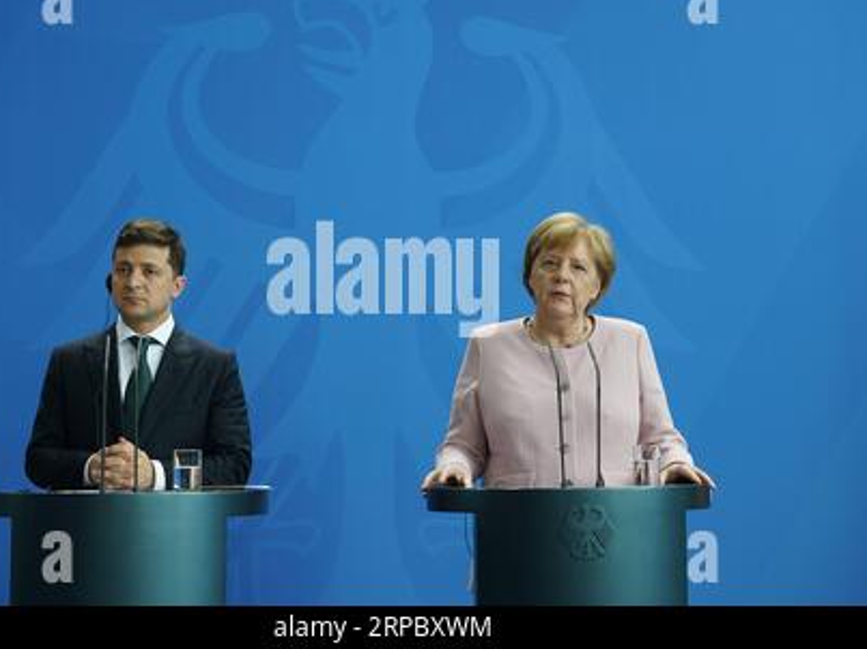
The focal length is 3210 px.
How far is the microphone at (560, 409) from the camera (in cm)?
812.1
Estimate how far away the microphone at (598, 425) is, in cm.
809.4
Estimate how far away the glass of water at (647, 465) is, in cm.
788.3
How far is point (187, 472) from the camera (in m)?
8.01
